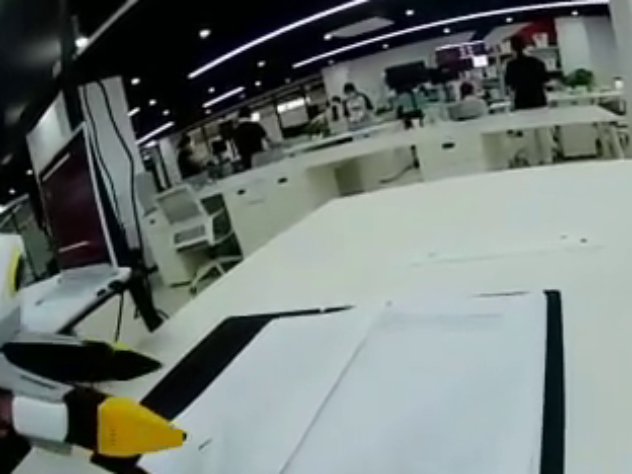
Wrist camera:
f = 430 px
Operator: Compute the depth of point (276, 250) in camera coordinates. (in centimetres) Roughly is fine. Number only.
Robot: 98
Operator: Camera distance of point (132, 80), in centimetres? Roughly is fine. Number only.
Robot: 528
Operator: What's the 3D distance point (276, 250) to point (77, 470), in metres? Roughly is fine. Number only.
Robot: 0.66
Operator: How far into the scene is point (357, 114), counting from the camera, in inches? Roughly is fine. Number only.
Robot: 232
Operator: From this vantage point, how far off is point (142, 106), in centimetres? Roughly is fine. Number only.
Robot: 594
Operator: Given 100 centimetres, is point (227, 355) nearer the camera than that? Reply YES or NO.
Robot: YES
